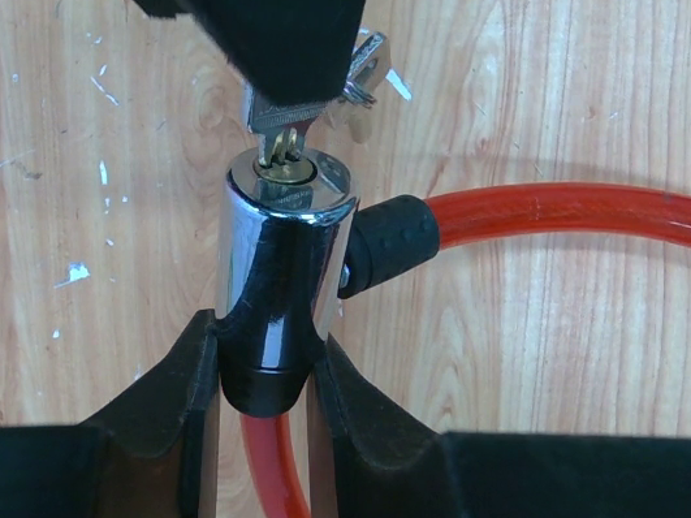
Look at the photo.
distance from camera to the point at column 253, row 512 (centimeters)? Roughly 21.3 centimeters.
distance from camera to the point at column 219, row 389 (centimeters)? Roughly 12.5 centimeters.
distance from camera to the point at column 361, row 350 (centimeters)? Roughly 19.8 centimeters.
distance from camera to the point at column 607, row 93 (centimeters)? Roughly 17.6 centimeters.
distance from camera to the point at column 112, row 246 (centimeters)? Roughly 21.0 centimeters.
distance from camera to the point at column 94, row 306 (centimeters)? Roughly 21.4 centimeters.
